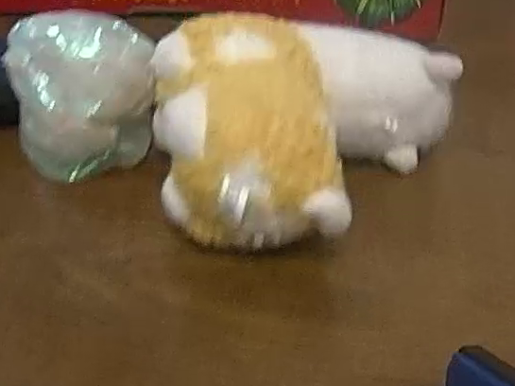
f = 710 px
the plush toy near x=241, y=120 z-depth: 8.1 in
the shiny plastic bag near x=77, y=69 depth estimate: 10.0 in
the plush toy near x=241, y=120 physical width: 2.2 in
